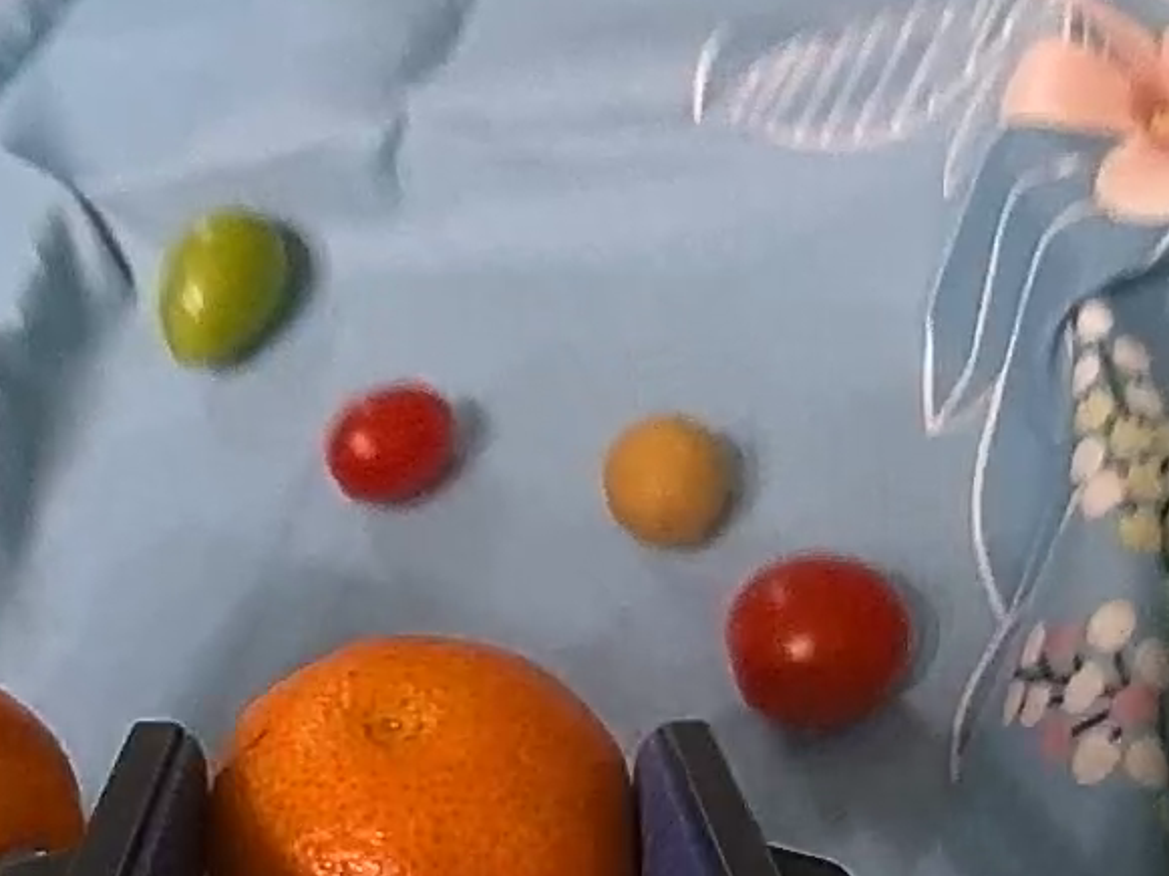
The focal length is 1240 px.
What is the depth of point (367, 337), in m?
0.32
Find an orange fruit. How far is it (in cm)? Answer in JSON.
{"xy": [423, 846], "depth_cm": 10.5}
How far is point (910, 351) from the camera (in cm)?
25.2
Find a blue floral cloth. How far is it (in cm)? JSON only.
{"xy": [836, 47], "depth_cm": 27.8}
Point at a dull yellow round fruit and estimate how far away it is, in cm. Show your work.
Position in the image: (669, 474)
Edge pixels: (668, 415), (668, 548)
Apparent span = 548 - 415 = 133 px
Actual span ≈ 2.6 cm
Distance from the camera = focal length * actual span / apparent span = 1240 * 2.6 / 133 = 24.2 cm
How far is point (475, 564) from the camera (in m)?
0.26
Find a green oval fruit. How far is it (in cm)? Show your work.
Position in the image: (232, 264)
Edge pixels: (205, 368), (244, 209)
Apparent span = sqrt((244 - 205)^2 + (368 - 209)^2) = 164 px
Actual span ≈ 4.4 cm
Distance from the camera = focal length * actual span / apparent span = 1240 * 4.4 / 164 = 33.3 cm
